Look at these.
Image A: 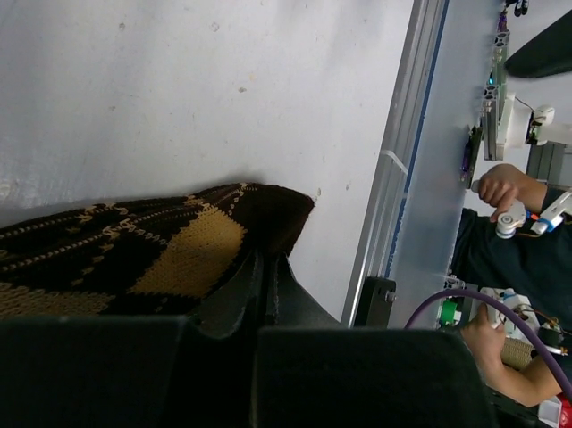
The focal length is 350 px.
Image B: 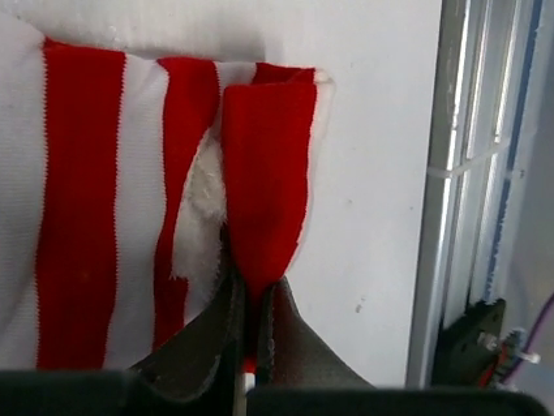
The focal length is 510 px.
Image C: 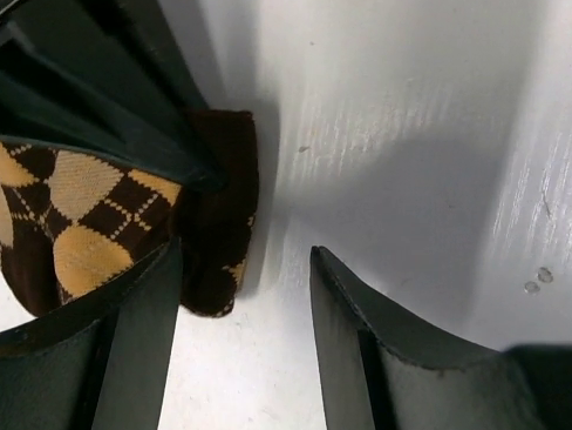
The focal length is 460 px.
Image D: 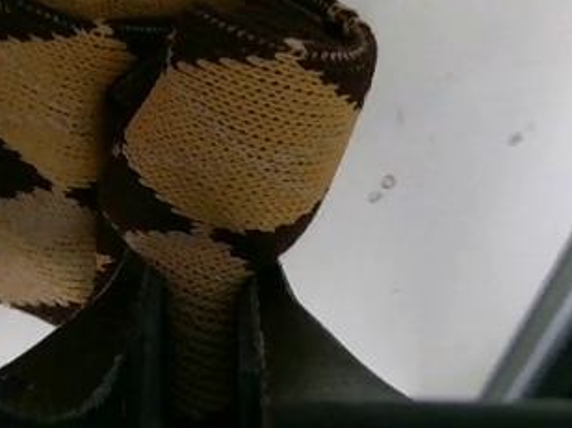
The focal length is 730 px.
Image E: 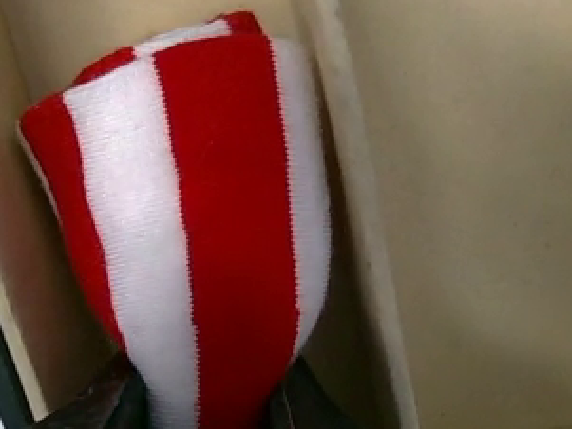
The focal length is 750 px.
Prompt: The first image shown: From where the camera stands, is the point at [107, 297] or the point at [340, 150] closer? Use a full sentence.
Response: Between the point at [107, 297] and the point at [340, 150], the one more in the foreground is the point at [107, 297].

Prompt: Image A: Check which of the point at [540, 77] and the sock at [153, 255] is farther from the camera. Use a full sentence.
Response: Given the point at [540, 77] and the sock at [153, 255], the farther one from the lens is the point at [540, 77].

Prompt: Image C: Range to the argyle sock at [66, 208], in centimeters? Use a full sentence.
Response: Looking through the camera, the argyle sock at [66, 208] is about 20.0 centimetres away.

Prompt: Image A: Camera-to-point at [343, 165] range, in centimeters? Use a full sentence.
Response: In camera coordinates, the point at [343, 165] has a depth of 22.3 centimetres.

